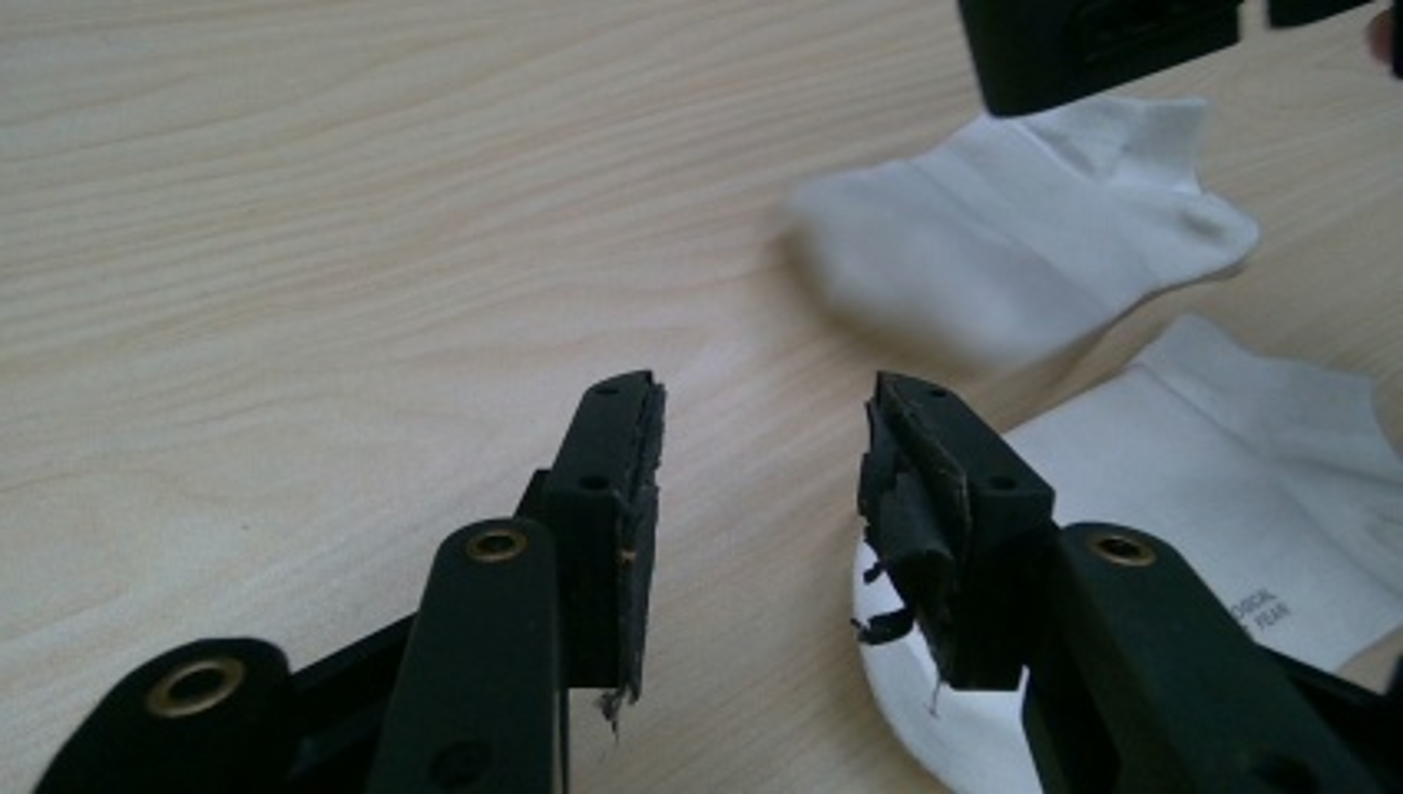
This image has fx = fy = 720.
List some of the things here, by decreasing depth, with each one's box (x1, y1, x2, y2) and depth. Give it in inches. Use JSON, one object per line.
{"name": "white sock", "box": [788, 96, 1257, 367], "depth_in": 8.9}
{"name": "white sock", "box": [854, 318, 1403, 794], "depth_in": 7.5}

